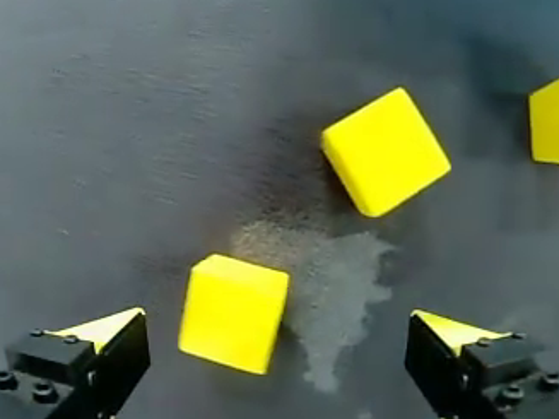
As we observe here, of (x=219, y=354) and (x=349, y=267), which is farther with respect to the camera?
(x=349, y=267)

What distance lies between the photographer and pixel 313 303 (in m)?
0.14

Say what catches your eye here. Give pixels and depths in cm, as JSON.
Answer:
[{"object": "yellow cube", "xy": [231, 310], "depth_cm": 11.2}]

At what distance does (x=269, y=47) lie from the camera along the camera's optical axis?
5.38 inches

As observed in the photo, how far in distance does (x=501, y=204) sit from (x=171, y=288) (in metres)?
0.14

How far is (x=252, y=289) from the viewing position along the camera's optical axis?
0.367 ft

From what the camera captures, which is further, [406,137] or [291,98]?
[291,98]

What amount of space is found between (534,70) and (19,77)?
0.26 meters

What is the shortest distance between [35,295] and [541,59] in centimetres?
27.3

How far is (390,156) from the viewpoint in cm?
10.5

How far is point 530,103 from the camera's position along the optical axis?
0.414ft

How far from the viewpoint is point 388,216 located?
0.13m

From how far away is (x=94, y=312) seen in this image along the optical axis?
145 mm

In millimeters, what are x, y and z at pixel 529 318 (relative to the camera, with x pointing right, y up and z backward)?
(113, -52, -129)

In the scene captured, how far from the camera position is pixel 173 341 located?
14.2 cm

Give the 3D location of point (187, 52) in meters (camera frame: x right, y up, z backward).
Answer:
(-0.040, 0.067, -0.140)

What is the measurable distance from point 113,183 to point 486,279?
0.16 metres
